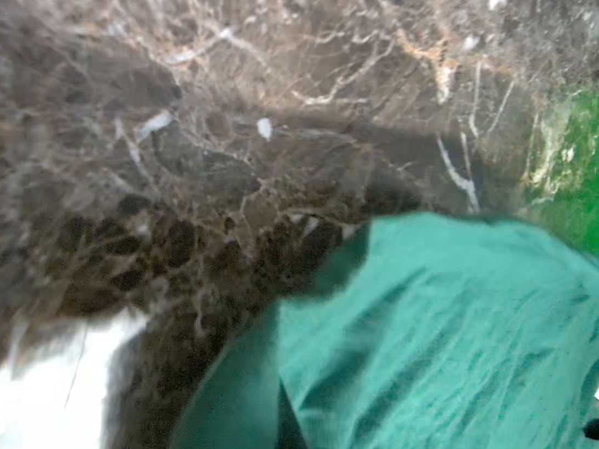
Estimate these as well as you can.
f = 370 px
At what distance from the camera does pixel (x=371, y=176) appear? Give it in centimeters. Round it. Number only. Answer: 16
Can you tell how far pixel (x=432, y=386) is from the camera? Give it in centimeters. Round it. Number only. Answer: 23
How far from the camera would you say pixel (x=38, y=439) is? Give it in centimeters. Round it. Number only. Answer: 9
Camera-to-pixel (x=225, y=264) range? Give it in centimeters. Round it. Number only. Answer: 12
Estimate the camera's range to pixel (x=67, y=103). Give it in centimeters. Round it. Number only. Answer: 8
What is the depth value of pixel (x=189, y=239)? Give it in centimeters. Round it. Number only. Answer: 11
